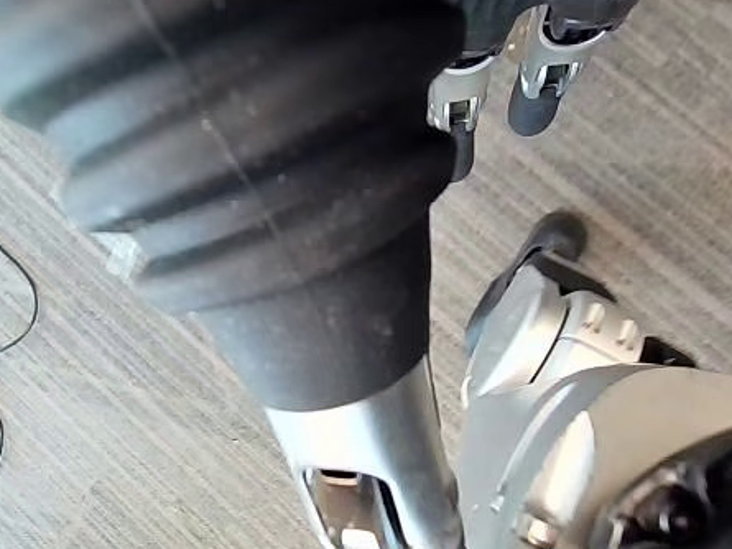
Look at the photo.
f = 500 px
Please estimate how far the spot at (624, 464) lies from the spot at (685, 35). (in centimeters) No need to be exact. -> 54 cm
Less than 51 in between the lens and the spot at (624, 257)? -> Yes
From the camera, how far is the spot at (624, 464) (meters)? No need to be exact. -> 0.12 m
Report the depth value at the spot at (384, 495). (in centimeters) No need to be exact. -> 8 cm
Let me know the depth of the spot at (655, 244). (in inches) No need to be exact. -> 22 in
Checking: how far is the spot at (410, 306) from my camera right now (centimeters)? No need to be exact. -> 7 cm
